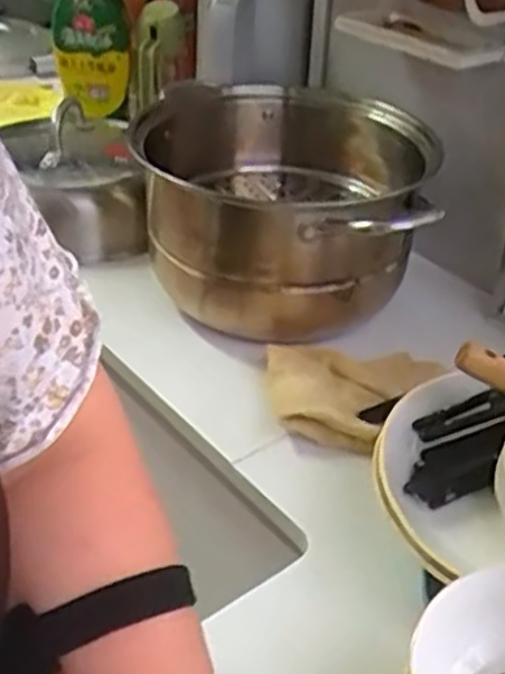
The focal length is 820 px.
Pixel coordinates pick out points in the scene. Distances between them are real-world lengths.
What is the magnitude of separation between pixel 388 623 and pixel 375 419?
193 millimetres

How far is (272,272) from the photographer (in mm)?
693

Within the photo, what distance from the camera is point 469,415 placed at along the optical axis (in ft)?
1.889

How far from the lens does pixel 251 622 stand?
55.5 cm

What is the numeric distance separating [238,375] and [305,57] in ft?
1.261

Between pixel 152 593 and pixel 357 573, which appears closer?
pixel 152 593

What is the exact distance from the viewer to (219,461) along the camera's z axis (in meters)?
0.651

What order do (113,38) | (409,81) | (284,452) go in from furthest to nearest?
(113,38) → (409,81) → (284,452)

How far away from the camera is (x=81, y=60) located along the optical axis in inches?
42.07

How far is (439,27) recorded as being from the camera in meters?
0.791

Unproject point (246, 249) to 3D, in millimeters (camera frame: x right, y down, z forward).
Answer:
(-5, -73, 693)

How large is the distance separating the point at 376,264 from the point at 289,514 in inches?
9.46

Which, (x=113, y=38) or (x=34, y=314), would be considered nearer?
(x=34, y=314)

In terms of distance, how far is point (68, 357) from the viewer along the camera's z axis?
36.4cm

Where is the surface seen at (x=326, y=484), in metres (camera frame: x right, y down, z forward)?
(0.056, 0.113, 0.622)

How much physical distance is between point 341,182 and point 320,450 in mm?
343

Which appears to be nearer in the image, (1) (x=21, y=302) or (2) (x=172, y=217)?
(1) (x=21, y=302)

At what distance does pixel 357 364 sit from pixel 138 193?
12.69 inches

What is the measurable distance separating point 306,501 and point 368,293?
22.8cm

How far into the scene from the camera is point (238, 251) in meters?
0.700

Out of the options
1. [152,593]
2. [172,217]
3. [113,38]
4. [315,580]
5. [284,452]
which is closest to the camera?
[152,593]

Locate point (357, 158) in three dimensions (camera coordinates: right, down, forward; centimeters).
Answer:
(10.9, -18.6, 85.7)

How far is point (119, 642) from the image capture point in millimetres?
365
